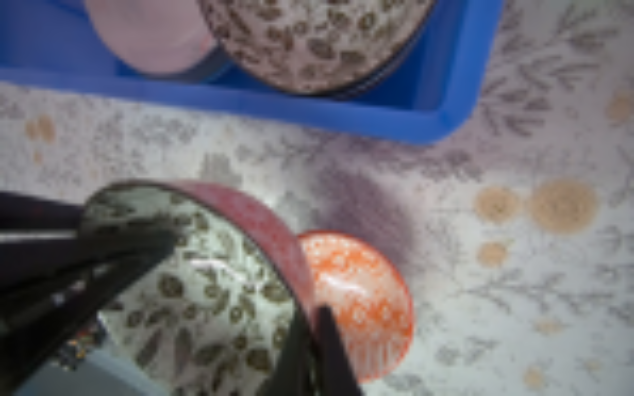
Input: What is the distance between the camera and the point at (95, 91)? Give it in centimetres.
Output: It's roughly 15.3 centimetres from the lens.
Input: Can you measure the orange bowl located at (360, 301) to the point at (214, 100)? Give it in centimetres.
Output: The distance is about 19.5 centimetres.
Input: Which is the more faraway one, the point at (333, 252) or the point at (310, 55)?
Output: It would be the point at (333, 252).
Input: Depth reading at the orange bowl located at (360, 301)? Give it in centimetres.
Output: Roughly 21.0 centimetres from the viewpoint.
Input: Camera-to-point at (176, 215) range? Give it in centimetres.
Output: 11.9 centimetres, roughly.
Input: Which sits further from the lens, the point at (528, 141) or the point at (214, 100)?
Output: The point at (528, 141), by depth.
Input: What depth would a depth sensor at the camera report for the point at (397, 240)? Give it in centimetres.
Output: Depth: 20.4 centimetres.
